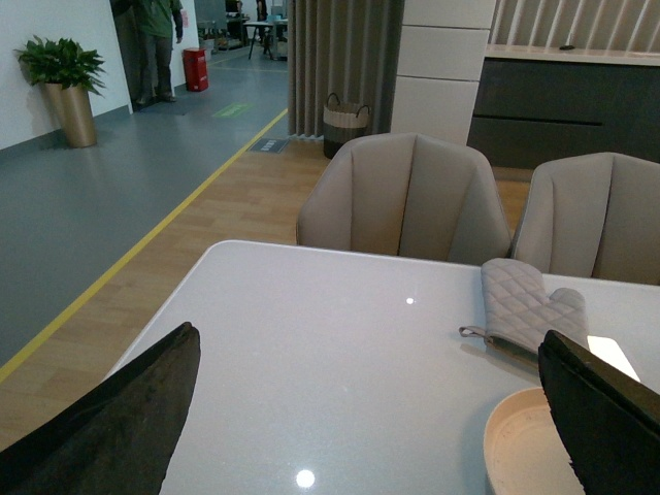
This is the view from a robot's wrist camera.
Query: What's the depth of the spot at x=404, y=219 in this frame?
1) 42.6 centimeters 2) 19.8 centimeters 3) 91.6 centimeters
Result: 3) 91.6 centimeters
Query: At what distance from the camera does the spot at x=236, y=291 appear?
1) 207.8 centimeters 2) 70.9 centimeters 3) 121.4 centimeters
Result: 2) 70.9 centimeters
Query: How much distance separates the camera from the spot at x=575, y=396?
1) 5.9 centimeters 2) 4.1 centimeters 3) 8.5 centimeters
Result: 3) 8.5 centimeters
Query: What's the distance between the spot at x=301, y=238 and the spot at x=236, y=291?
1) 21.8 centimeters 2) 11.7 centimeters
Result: 1) 21.8 centimeters
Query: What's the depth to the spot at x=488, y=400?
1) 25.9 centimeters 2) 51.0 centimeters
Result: 2) 51.0 centimeters
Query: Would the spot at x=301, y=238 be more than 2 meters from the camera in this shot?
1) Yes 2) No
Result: 2) No
